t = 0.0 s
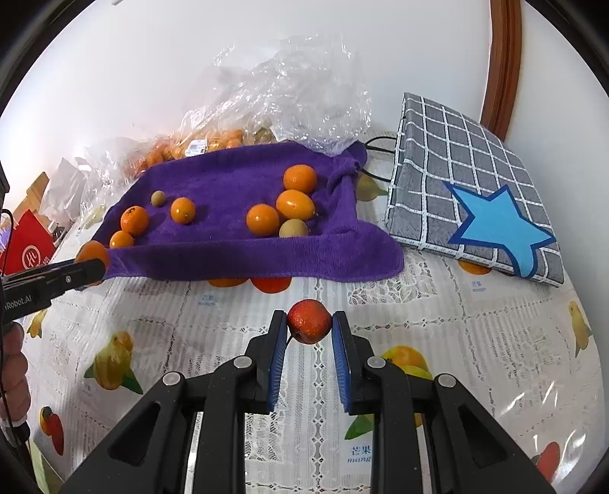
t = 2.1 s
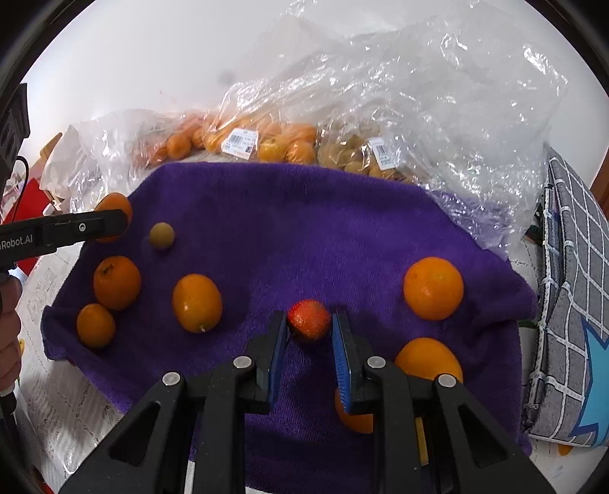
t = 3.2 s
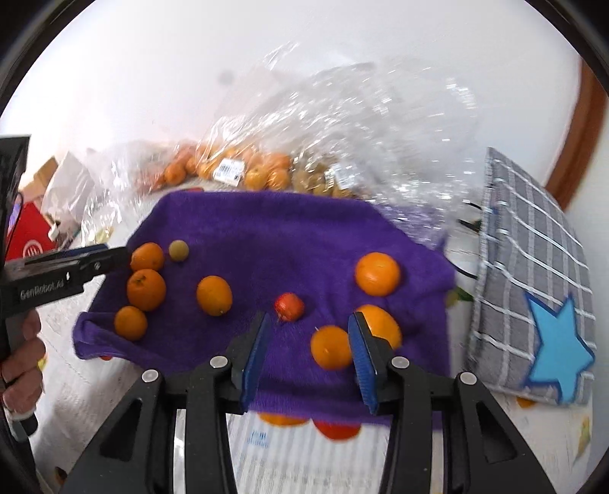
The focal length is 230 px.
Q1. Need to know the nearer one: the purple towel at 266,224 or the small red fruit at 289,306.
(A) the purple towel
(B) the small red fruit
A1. B

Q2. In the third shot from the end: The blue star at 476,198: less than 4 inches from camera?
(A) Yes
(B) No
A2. B

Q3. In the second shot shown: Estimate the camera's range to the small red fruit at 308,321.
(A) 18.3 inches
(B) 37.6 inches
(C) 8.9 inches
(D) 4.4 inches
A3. D

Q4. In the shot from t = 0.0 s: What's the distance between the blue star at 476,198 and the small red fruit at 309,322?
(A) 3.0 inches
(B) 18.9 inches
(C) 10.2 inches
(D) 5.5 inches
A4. C

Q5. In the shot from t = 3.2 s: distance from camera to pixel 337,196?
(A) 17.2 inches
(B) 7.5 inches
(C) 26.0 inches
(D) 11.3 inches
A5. D

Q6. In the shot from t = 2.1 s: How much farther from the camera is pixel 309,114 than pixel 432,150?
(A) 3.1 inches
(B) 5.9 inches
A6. A

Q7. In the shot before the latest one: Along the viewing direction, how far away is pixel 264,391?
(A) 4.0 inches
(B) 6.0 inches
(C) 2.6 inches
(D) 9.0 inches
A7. C

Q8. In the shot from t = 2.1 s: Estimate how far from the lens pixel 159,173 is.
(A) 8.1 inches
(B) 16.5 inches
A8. A

